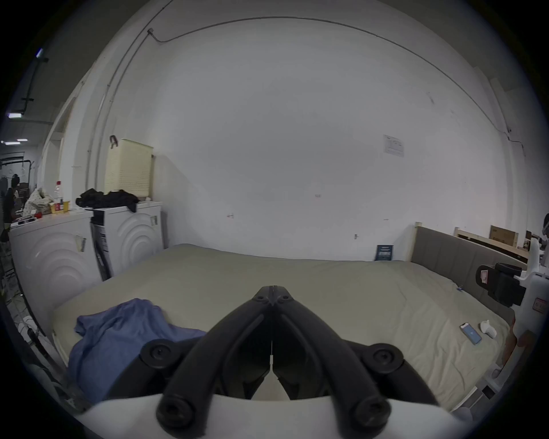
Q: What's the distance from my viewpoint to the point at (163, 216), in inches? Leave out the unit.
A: 49
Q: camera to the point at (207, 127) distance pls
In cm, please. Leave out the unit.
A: 111
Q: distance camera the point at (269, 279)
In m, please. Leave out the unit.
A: 0.80
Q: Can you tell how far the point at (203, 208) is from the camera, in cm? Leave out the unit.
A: 120
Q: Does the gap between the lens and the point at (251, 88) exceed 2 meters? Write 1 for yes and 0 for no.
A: 0
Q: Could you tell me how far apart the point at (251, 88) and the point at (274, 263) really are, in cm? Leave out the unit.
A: 138
